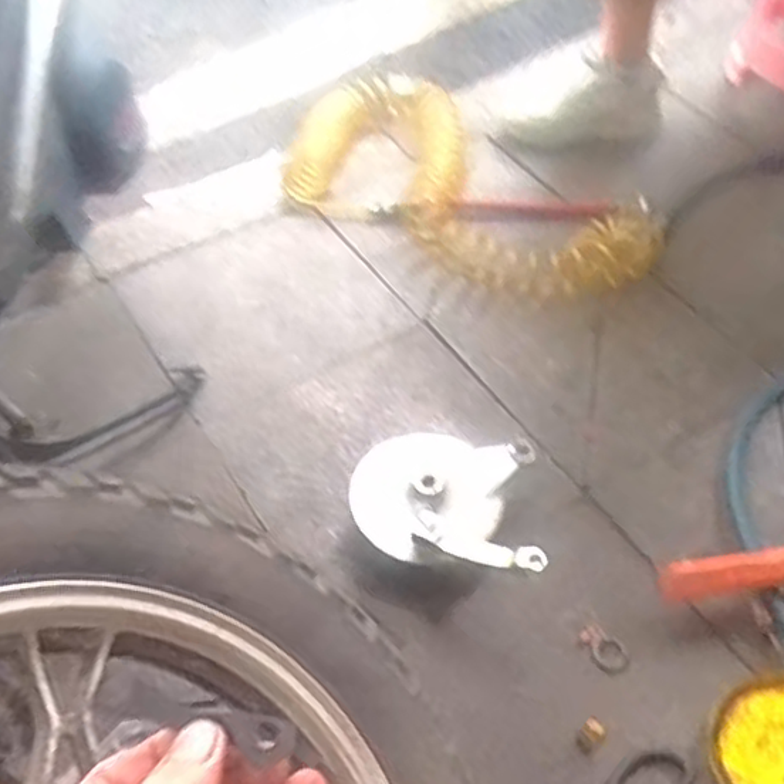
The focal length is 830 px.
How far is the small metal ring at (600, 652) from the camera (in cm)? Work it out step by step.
Edges: (581, 629), (625, 670)
Real span ≈ 5.4 cm
Apparent span = √((625 - 581)² + (670 - 629)²) = 60 px
Distance from the camera = focal length × real span / apparent span = 830 × 5.4 / 60 = 74.7 cm
